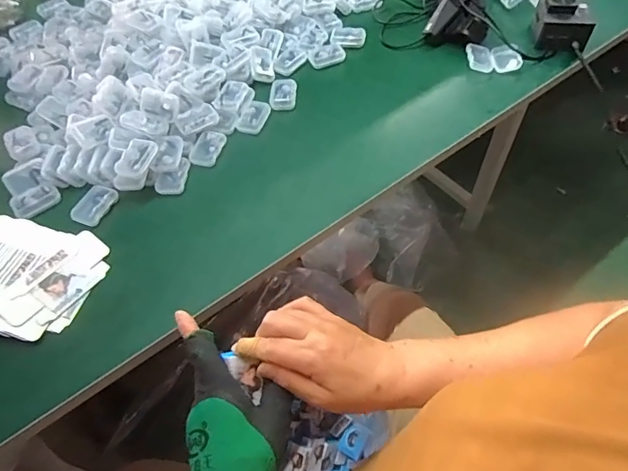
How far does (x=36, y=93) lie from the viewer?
26.17 inches

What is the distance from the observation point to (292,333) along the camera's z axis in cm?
38.6

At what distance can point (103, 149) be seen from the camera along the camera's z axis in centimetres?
56.3

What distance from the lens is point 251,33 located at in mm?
669

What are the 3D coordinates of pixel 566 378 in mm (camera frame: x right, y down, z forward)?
(144, 81, 250)

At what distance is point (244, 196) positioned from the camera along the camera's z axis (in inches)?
24.00

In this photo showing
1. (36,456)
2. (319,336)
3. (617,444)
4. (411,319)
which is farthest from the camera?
(411,319)

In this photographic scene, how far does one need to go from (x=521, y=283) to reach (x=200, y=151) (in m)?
1.029

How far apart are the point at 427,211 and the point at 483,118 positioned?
26.93 inches

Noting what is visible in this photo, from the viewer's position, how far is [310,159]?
610mm

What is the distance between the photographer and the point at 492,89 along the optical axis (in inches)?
24.87

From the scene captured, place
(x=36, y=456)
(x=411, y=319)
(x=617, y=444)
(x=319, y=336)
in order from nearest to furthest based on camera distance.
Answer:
(x=617, y=444) < (x=319, y=336) < (x=36, y=456) < (x=411, y=319)

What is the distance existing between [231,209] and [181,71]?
0.210 m

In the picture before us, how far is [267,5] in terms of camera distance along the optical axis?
0.706 meters

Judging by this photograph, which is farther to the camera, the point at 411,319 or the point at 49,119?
the point at 411,319

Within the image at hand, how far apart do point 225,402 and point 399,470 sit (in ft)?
0.496

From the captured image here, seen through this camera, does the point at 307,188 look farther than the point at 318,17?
No

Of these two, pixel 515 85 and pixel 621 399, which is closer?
pixel 621 399

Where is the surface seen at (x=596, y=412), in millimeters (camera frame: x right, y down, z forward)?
(136, 85, 210)

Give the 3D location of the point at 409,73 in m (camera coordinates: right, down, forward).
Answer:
(0.148, -0.250, 0.677)

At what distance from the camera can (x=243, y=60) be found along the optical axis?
2.085 ft

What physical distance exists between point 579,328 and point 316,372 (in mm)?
243

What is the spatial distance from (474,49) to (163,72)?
1.509 feet
